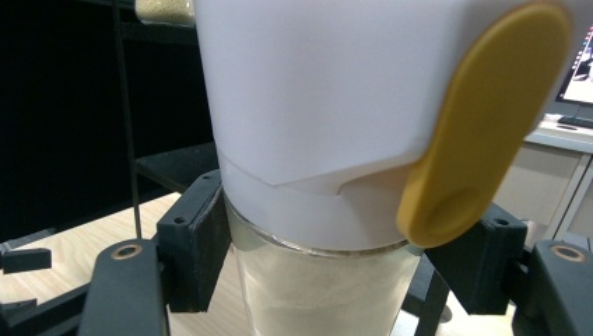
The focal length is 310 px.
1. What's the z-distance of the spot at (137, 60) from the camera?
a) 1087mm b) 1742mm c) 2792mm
a) 1087mm
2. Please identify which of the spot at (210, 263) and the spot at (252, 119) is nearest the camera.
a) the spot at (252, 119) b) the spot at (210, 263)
a) the spot at (252, 119)
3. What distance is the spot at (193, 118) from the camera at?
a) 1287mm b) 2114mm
a) 1287mm
